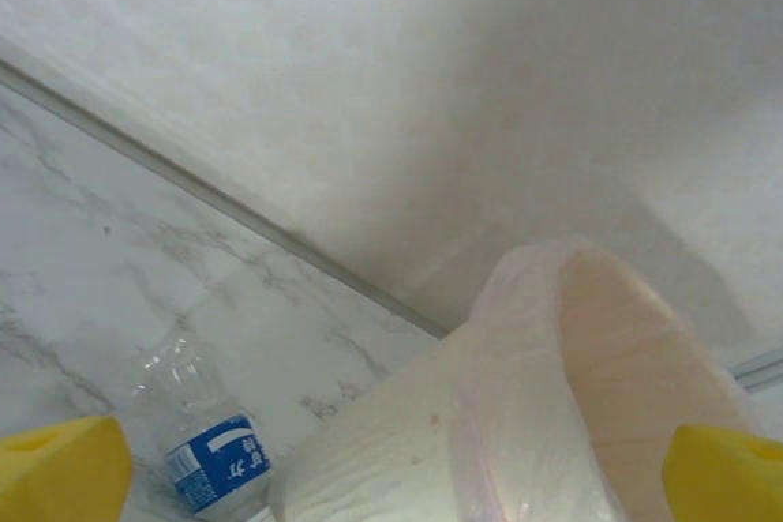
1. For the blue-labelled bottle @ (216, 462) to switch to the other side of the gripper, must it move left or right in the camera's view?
right
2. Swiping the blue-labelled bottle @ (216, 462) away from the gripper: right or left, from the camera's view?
left
